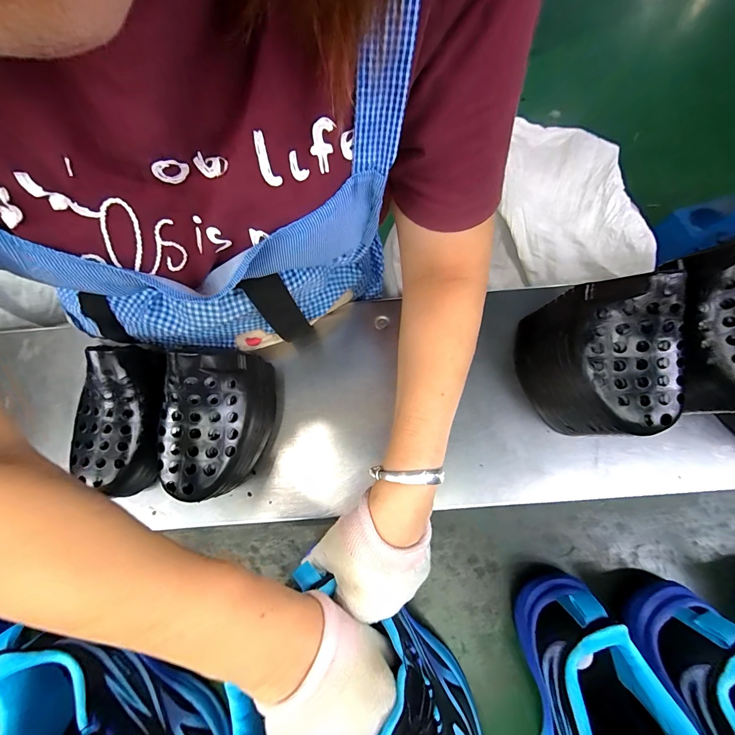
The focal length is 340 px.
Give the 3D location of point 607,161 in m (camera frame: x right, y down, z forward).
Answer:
(0.445, -0.381, 0.635)

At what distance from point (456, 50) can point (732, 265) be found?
0.813 feet

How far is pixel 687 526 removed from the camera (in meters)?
0.347

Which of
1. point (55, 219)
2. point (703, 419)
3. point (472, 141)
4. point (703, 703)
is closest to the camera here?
point (55, 219)

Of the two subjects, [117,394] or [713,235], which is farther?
[713,235]

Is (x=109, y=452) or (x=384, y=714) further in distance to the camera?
(x=109, y=452)

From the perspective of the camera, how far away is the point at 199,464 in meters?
0.298

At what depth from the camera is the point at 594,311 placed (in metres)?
0.280

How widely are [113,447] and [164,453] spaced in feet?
0.168

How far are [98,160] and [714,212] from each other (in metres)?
1.278

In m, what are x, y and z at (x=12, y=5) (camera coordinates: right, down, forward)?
(-0.063, -0.065, 0.061)

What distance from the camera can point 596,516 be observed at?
353mm

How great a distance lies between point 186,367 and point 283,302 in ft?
0.321

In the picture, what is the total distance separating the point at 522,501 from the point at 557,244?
19.12 inches

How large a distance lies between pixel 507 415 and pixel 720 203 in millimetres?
1018

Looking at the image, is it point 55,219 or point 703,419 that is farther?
point 703,419

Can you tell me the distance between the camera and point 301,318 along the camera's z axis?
0.336 metres

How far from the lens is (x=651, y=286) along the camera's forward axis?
0.252 metres

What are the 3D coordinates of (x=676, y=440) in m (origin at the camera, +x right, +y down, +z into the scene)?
(0.313, 0.074, 0.347)

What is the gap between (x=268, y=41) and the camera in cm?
13.1

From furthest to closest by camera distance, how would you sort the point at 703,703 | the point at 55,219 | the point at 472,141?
1. the point at 703,703
2. the point at 472,141
3. the point at 55,219

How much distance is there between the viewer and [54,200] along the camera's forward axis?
0.157 meters

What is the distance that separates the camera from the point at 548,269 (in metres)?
0.628
